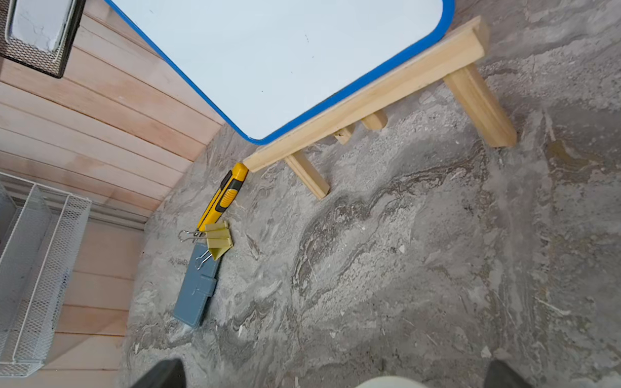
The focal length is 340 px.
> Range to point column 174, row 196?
819 mm.
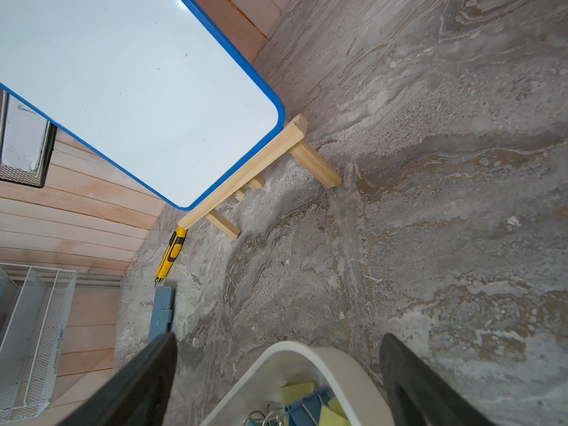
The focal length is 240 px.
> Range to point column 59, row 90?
233 mm.
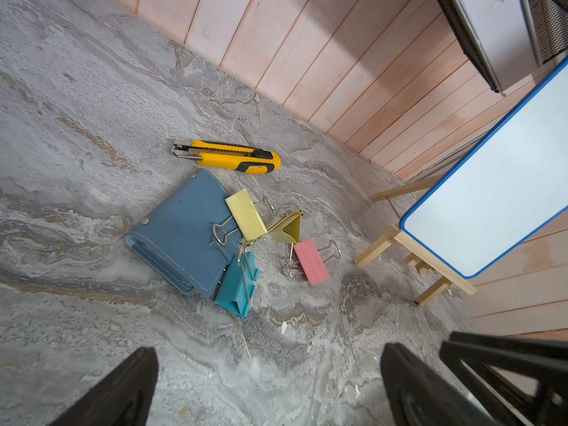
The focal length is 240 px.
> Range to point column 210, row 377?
184 mm.
